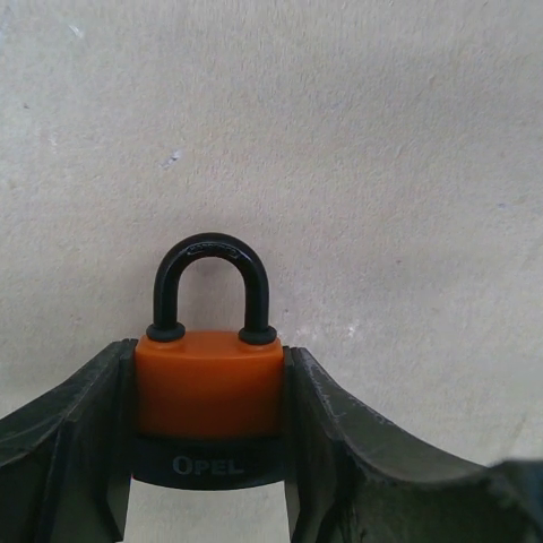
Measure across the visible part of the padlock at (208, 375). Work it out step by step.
Actual size: about 7.1 cm
Opposite edges: (207, 489), (210, 233)
Size in the image = sqrt((210 - 207)^2 + (489 - 233)^2) = 256 px
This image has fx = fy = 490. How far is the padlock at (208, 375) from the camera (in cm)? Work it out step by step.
Distance from the camera = focal length * actual size / size in the image = 490 * 7.1 / 256 = 13.6 cm
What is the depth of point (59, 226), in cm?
15.4
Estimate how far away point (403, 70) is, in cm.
15.6
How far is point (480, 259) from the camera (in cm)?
17.7
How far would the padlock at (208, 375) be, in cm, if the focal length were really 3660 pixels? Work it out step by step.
Distance from the camera = focal length * actual size / size in the image = 3660 * 7.1 / 256 = 101.5 cm
